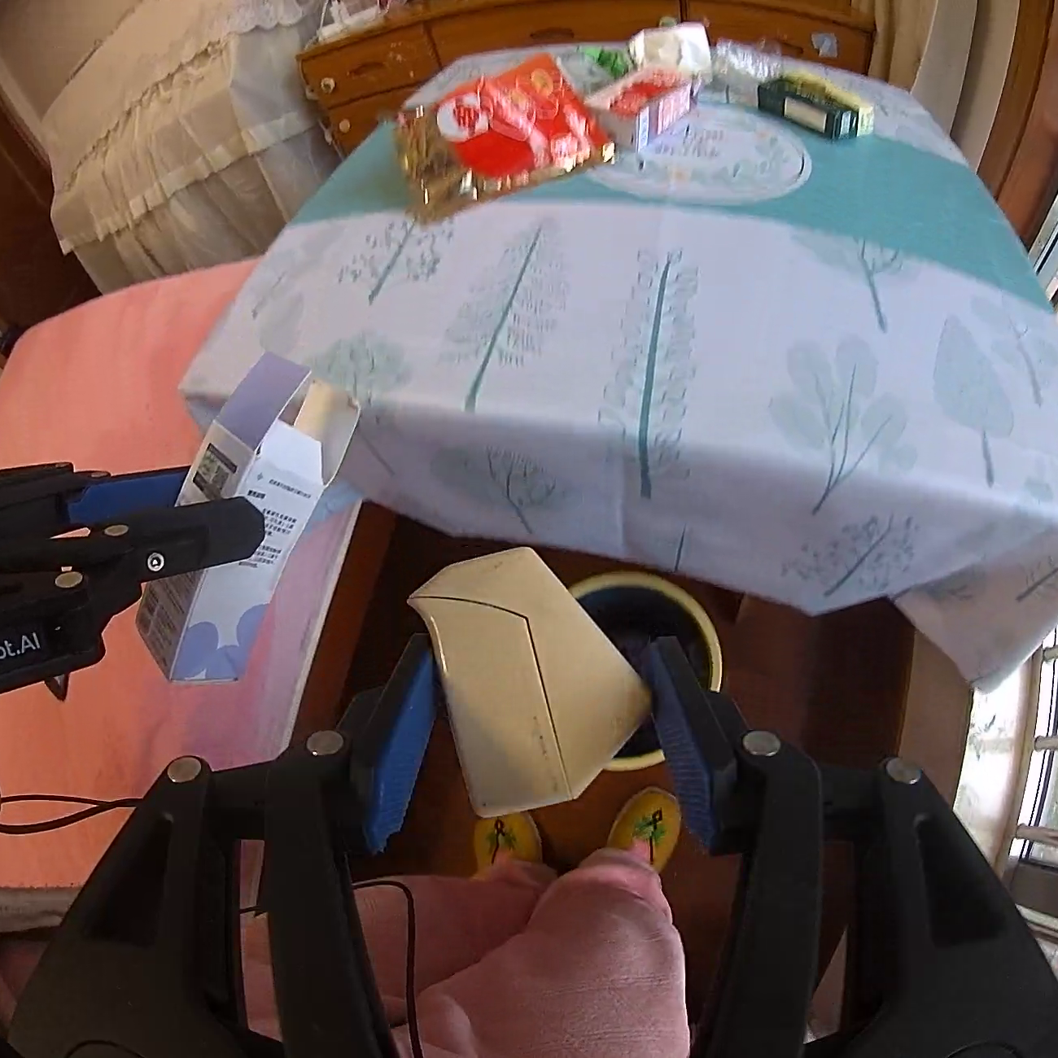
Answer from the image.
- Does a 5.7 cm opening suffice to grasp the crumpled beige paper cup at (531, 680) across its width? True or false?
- true
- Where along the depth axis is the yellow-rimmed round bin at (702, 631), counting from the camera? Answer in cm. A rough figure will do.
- ~59 cm
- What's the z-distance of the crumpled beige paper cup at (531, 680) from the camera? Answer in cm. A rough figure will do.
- ~11 cm
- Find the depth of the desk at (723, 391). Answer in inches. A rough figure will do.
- ~9 in
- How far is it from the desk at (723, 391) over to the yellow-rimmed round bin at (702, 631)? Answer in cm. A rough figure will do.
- ~43 cm
